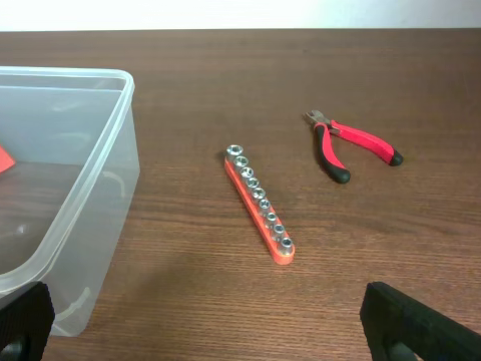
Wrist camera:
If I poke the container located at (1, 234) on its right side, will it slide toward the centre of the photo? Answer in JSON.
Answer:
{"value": "no"}
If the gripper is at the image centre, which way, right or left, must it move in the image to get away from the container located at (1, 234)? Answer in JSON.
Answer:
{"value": "right"}
